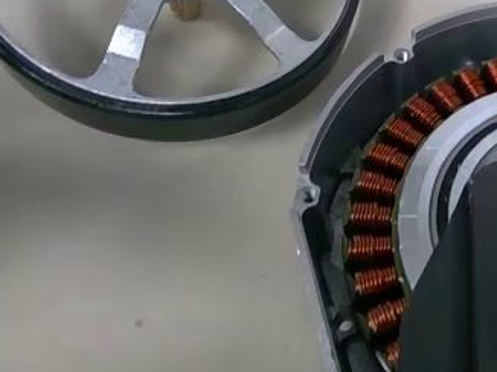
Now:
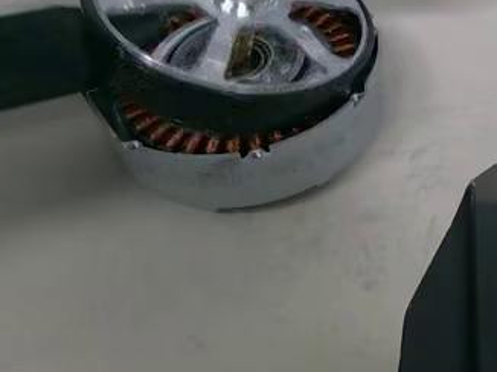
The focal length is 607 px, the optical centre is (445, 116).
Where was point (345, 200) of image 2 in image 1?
out of view
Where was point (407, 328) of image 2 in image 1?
on the gripper
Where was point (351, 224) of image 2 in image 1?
out of view
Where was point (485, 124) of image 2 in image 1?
out of view
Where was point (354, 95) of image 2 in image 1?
out of view
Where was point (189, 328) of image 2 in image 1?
out of view
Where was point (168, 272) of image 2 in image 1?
out of view
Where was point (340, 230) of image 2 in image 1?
out of view
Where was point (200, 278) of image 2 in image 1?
out of view
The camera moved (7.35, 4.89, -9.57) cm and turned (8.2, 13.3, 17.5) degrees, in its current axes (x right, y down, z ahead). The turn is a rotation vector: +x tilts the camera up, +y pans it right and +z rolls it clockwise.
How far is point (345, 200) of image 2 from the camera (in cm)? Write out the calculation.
In image 1: out of view, so can't triangulate
Depth ≈ 19.3 cm
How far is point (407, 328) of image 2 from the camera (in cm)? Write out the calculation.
In image 1: it moves with the camera, so can't triangulate
Depth ≈ 6.5 cm
